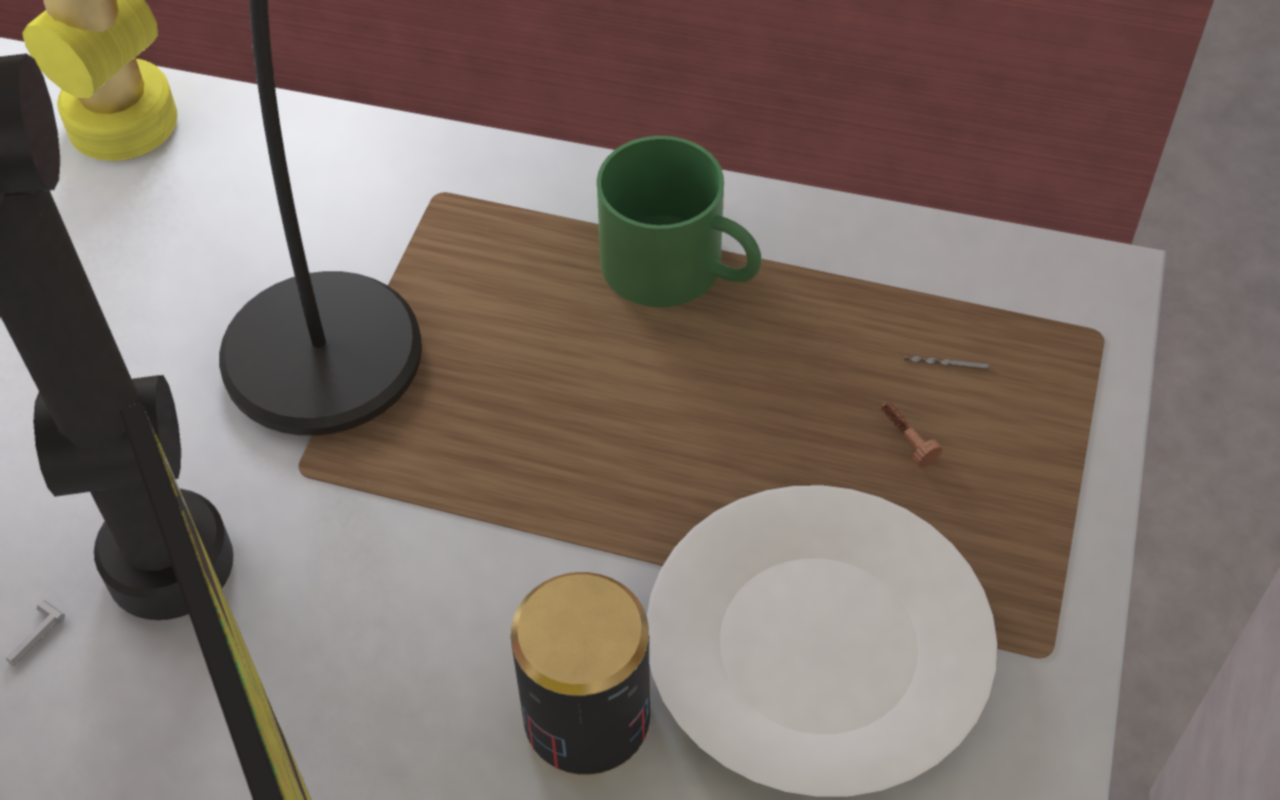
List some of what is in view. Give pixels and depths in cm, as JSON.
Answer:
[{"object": "can", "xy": [583, 672], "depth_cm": 86.7}, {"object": "plate", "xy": [821, 641], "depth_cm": 99.3}]

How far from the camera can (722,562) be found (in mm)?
1019

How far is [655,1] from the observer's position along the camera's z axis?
4.709 ft

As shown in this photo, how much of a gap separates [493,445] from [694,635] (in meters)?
0.195

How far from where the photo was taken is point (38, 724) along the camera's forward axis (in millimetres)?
973

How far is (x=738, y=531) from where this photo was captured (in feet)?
3.373

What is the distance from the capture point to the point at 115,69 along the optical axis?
1191 millimetres

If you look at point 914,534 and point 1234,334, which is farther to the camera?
point 1234,334

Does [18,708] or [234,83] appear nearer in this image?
[18,708]

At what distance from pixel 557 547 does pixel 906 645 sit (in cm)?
22.4

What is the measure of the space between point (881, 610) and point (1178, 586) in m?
1.126

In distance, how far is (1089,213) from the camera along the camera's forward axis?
58.99 inches

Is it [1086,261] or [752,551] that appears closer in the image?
[752,551]

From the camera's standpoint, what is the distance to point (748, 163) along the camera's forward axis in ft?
5.123

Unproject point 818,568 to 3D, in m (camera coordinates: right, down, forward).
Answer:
(0.110, 0.104, 1.023)

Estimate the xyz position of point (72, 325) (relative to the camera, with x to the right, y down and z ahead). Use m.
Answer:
(-0.279, -0.037, 0.815)

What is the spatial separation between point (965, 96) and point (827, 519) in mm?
543

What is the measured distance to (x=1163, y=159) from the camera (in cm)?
243.2
